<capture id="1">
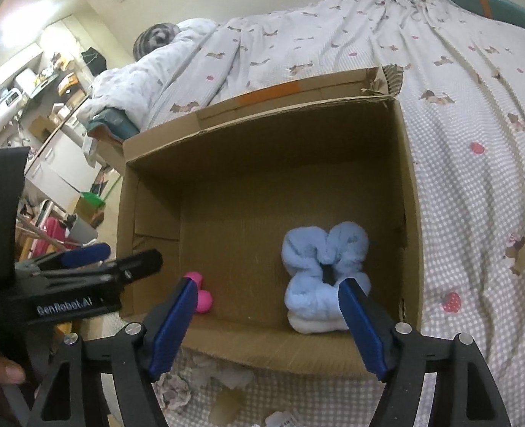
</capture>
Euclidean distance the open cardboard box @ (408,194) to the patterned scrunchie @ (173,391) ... 33 cm
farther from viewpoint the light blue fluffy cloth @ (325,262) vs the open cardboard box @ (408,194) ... the light blue fluffy cloth
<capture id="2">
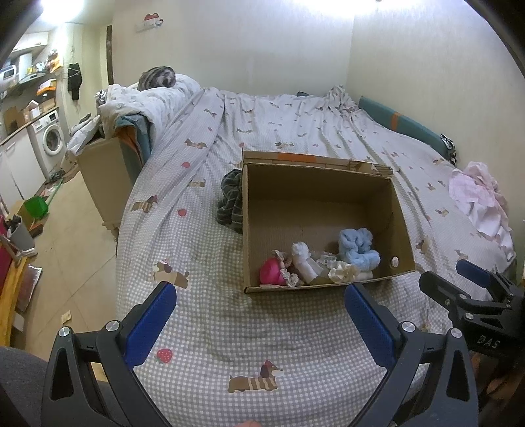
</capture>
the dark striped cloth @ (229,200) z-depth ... 40 cm
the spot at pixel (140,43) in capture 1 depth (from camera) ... 73 cm
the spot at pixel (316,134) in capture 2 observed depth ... 89 cm
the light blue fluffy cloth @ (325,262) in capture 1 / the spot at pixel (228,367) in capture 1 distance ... 14 cm
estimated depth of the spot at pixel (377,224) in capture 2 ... 38 cm
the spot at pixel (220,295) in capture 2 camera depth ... 29 cm
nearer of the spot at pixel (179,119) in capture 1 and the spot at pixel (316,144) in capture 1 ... the spot at pixel (316,144) in capture 1
